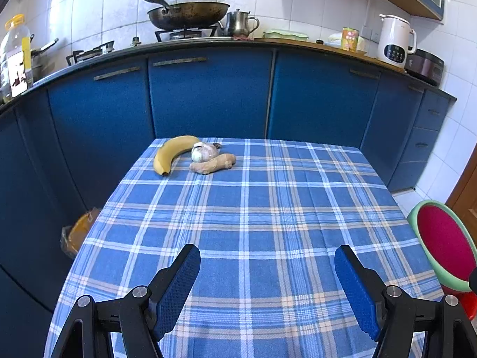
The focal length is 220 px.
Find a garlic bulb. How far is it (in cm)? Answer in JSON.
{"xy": [203, 152], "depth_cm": 41.1}
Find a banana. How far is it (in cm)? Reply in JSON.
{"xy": [176, 145], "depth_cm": 42.8}
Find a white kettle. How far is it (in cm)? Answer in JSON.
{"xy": [393, 49], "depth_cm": 77.3}
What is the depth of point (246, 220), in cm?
32.0
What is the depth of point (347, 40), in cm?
71.4
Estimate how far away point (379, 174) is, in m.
1.126
